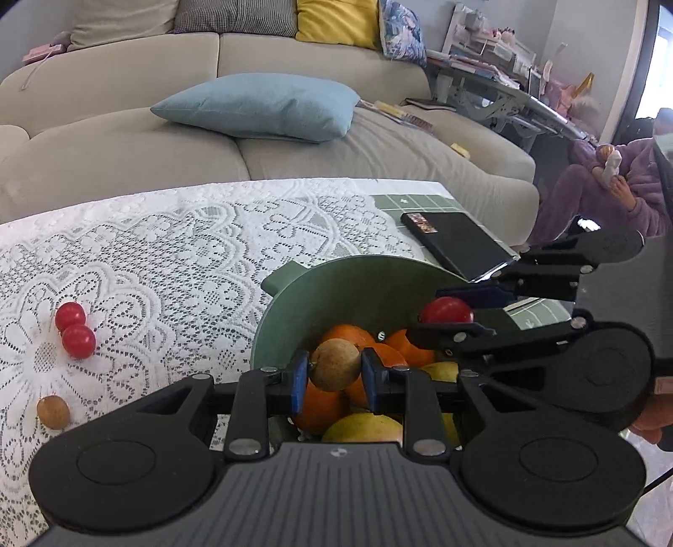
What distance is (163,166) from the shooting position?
46.7 cm

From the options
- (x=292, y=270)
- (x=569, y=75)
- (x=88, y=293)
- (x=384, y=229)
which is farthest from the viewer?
(x=569, y=75)

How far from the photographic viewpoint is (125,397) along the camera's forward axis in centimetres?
18.6

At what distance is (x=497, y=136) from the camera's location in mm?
1005

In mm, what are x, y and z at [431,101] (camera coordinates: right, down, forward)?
(447, -862, 1287)

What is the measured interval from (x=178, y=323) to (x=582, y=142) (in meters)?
1.661

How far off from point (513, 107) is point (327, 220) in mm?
1228

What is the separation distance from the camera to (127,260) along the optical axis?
290 mm

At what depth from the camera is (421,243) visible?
16.89 inches

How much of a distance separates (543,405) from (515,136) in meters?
2.172

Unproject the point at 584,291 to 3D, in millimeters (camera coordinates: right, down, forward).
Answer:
(115, 5, 114)

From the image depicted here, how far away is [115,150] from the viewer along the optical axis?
0.471m

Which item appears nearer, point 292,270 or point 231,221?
point 292,270

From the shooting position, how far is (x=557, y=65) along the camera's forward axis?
1344mm

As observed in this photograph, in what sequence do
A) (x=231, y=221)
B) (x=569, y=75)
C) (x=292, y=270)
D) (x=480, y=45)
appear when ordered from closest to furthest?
(x=292, y=270)
(x=231, y=221)
(x=480, y=45)
(x=569, y=75)

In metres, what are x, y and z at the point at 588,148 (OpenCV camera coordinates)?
(1.168, -0.620, 1.017)

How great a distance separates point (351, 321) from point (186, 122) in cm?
61.5

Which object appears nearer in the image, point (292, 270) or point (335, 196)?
point (292, 270)

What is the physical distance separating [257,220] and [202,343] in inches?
7.76

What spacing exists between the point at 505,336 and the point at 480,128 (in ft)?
3.882

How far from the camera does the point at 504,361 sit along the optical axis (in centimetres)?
12.3

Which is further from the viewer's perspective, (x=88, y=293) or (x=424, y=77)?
(x=424, y=77)

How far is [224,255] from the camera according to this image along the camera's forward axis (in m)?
0.329
